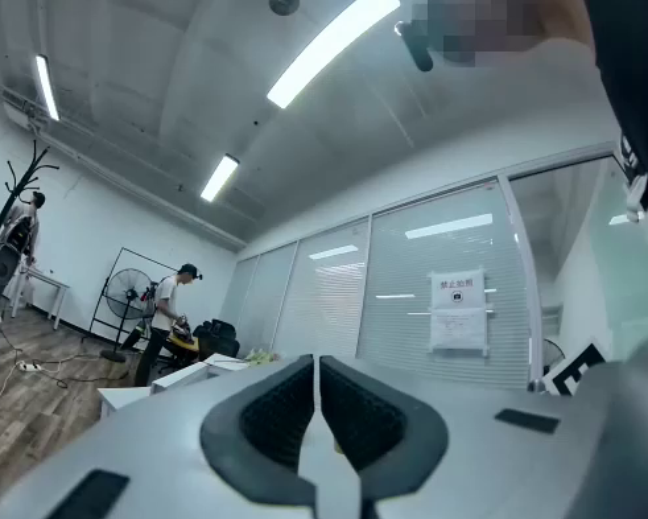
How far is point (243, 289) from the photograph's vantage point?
388.2 cm

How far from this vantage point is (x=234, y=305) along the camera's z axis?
3953 millimetres

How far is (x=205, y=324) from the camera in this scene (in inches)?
152.85

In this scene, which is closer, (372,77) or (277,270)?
(372,77)

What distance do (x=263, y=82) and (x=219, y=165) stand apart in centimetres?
135.0

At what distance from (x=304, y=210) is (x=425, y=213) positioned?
2.078 meters

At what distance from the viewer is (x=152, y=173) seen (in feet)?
11.735

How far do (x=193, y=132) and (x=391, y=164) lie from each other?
3.746m

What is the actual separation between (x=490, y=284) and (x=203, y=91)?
430.7 cm

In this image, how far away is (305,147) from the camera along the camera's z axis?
303.4 centimetres

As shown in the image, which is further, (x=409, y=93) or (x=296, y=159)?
(x=296, y=159)

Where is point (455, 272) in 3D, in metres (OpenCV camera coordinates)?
(0.953, 0.099, 1.299)

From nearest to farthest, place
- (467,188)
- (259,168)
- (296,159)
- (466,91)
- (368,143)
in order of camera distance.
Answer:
(467,188) → (466,91) → (368,143) → (296,159) → (259,168)

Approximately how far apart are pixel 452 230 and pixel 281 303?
2218mm

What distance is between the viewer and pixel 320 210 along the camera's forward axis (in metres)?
2.909

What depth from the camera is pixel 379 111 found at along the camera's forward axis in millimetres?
2215

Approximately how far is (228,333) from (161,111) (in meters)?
4.234

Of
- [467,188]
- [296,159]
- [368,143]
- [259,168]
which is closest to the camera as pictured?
[467,188]

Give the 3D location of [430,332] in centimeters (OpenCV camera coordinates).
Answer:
(75.3, 51.3, 127.5)

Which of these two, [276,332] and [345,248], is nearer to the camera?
[345,248]

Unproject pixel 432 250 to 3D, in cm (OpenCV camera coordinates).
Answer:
(86.7, -7.1, 149.2)

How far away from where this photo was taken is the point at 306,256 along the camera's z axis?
8.808 feet

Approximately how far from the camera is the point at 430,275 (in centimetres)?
143.0
